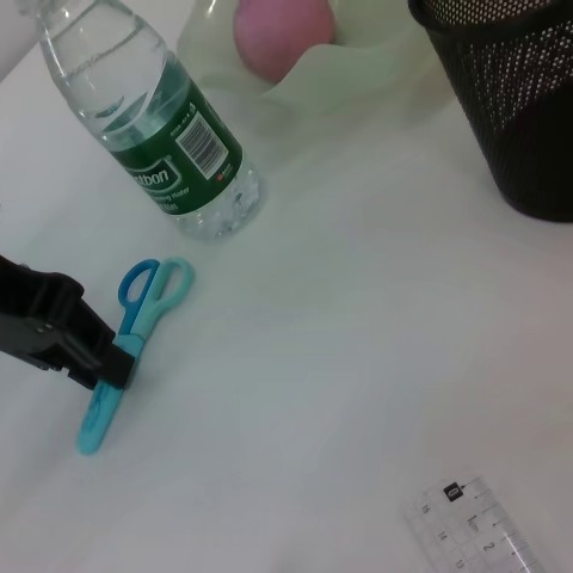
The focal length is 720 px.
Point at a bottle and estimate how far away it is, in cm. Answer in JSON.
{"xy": [156, 128], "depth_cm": 36.3}
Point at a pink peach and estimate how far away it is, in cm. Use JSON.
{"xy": [281, 31], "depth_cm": 43.3}
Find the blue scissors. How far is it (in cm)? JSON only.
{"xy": [130, 342], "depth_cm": 40.0}
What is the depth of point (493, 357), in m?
0.281
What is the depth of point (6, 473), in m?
0.407
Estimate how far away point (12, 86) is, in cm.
79.1
